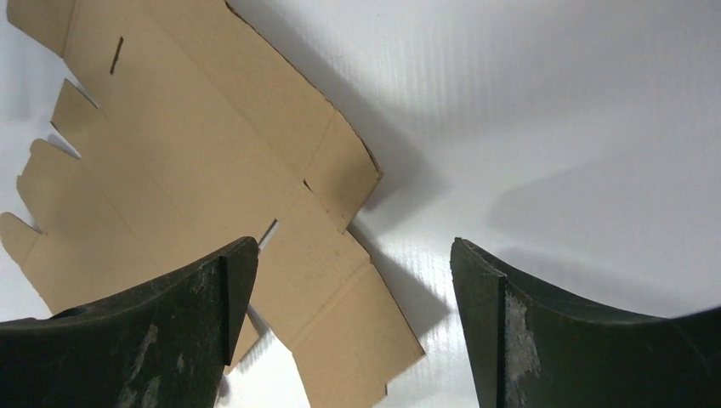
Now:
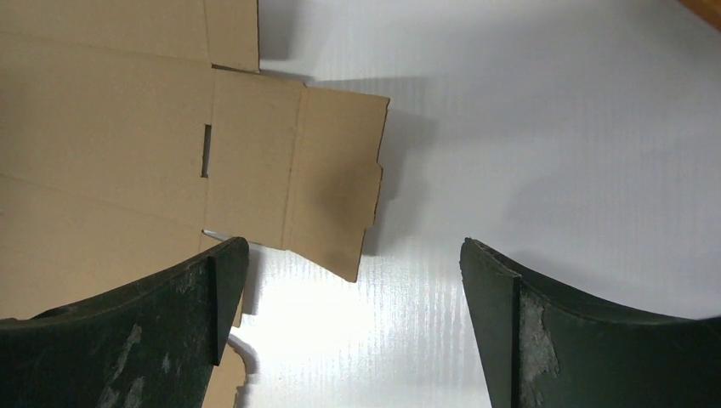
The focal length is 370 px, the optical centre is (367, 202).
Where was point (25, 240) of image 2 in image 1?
[109, 221]
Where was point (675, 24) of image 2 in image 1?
out of view
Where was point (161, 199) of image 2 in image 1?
[208, 170]
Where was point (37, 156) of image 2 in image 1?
[113, 145]
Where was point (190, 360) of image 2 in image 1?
on the gripper
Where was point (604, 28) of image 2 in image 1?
out of view
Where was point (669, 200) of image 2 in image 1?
out of view
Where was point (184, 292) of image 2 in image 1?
on the gripper
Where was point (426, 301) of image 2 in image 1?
hidden
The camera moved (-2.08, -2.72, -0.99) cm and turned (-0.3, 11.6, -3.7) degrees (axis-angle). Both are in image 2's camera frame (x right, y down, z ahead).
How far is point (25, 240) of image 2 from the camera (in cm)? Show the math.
In image 1: (109, 221)
Lens distortion: small
Without the rotation = (109, 221) rotated by (0.3, -11.6, 3.7) degrees = (-23, 200)
Parallax in x = -23 − 25 = -48 px
Pixels from centre = -23 − 367 = -390 px
Depth = (focal length × move right − pixels from centre × move ahead) ÷ parallax = (370 × (-2.08) − (-390) × (-0.99)) ÷ (-48) = (-769.6 − 386.1) ÷ (-48) = -1155.7 ÷ (-48) = 24.1 cm
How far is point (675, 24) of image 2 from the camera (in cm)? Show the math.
In image 1: out of view, so can't triangulate
Depth by eye ≈ 15.0 cm
